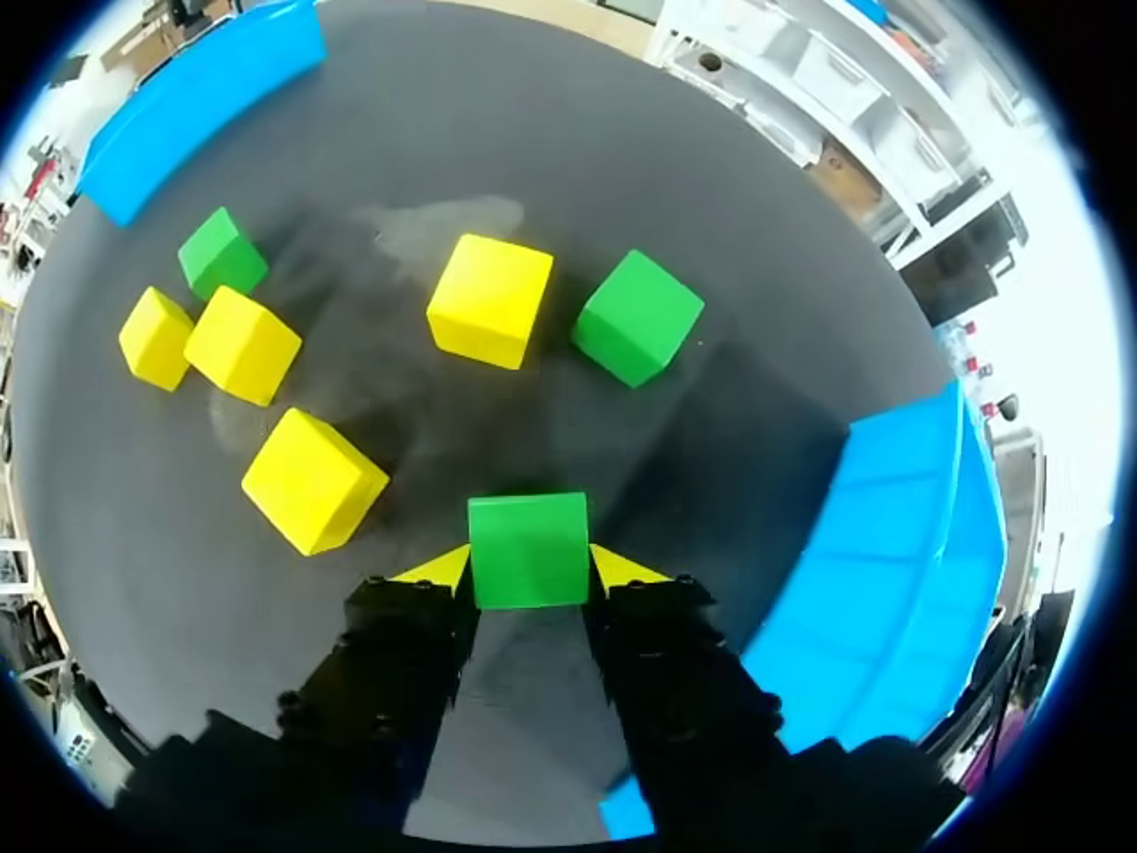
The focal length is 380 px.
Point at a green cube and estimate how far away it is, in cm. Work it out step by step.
Location: (528, 535)
Edge pixels: (469, 555), (590, 548)
Size in pixels = √((590 − 469)² + (555 − 548)²) = 121 px
Physical size ≈ 2.9 cm
Depth = focal length × physical size / size in pixels = 380 × 2.9 / 121 = 9.1 cm
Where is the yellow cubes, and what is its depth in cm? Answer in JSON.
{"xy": [489, 299], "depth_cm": 9.8}
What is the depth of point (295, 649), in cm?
9.5
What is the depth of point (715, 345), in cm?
13.5
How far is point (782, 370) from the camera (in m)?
0.138
